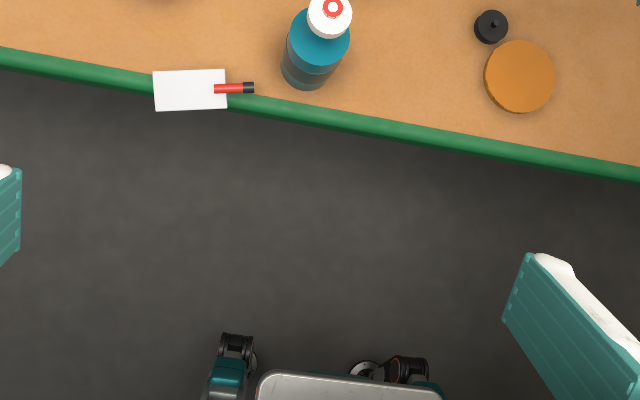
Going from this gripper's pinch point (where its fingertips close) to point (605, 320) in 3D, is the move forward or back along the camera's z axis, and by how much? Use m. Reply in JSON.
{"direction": "back", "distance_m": 0.028}

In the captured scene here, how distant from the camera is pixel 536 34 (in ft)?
2.68

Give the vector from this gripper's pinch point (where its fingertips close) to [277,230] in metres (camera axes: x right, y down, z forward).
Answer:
(-0.095, 0.062, 1.295)

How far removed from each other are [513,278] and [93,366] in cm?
108.0

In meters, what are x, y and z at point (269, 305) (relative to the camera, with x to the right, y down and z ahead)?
(-0.125, 0.262, 1.453)

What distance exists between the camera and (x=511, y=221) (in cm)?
156.4

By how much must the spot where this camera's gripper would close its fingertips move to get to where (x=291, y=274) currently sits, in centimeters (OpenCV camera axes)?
(-6.0, 17.3, 129.4)

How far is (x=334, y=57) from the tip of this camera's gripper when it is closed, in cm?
50.4

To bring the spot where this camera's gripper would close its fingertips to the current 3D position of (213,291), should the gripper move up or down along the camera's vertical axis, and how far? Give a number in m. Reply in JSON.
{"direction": "down", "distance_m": 0.210}

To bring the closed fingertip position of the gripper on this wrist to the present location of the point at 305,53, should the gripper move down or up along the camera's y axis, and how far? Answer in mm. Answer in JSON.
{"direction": "up", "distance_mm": 174}

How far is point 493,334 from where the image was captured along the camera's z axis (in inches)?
60.54

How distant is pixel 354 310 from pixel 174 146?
609mm

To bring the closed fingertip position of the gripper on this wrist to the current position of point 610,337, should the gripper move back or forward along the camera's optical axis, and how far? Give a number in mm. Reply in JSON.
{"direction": "back", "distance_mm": 34}

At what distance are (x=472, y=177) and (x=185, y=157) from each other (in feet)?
2.45

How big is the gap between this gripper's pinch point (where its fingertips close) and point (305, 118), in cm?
60.7

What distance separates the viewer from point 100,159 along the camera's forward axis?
1412 millimetres

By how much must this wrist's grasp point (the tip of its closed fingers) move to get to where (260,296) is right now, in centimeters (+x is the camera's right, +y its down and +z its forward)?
(-13.6, 22.5, 128.0)

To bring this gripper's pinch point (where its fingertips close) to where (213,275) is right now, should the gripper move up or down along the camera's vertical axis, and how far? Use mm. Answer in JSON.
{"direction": "down", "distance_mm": 171}

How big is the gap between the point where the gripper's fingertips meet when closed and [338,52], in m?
0.51

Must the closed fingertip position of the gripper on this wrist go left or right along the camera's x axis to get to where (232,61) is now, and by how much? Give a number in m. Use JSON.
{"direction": "left", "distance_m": 0.101}
